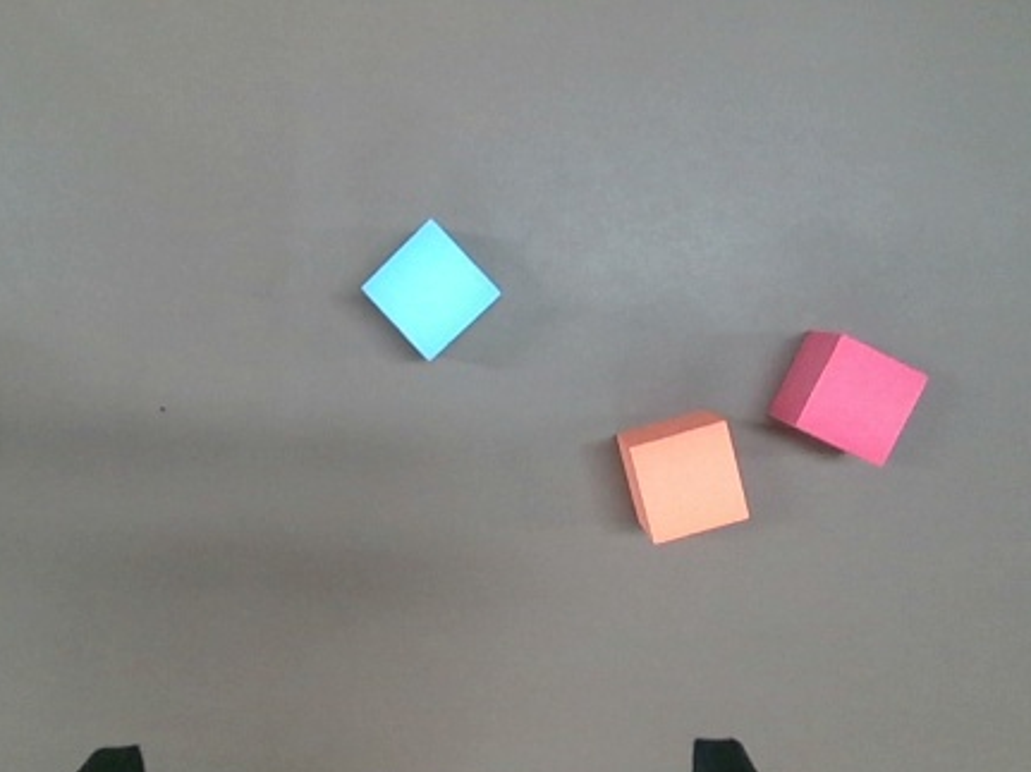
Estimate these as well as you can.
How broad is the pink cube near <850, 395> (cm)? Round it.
8 centimetres
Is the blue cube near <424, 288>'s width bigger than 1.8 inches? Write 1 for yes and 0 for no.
1
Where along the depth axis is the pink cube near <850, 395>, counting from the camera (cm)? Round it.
55 centimetres
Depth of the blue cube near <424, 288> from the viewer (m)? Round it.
0.55 metres
